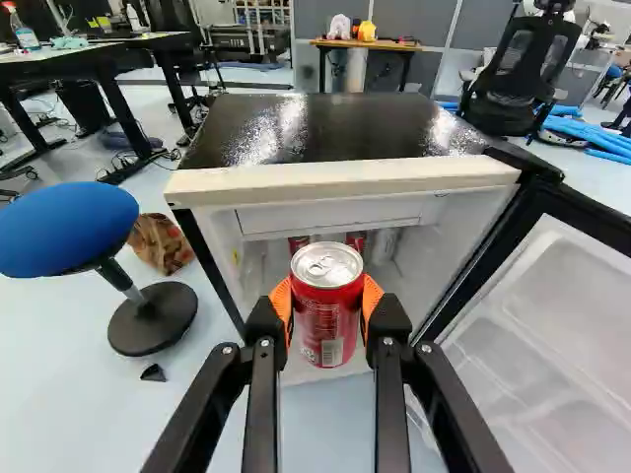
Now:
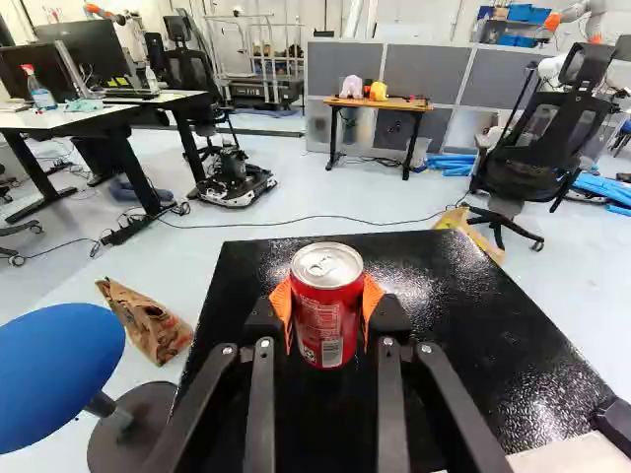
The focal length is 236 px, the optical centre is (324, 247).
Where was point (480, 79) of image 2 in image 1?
[470, 19]
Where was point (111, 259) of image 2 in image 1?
hidden
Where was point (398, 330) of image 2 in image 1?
on the gripper
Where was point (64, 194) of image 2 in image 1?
[54, 145]
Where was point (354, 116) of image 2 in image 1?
[343, 61]
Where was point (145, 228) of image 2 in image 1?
[138, 171]
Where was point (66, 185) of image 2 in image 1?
[55, 137]
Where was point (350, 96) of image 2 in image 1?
[338, 37]
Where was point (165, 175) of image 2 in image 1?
[153, 125]
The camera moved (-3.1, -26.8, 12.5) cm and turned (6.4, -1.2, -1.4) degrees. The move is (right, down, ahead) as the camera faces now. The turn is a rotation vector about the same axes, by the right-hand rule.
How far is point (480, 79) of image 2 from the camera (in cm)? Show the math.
In image 1: (470, 19)
Lens distortion: too large to triangulate
Estimated depth ≈ 237.0 cm
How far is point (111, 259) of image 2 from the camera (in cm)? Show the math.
In image 1: hidden, so can't triangulate
Estimated depth ≈ 151.2 cm
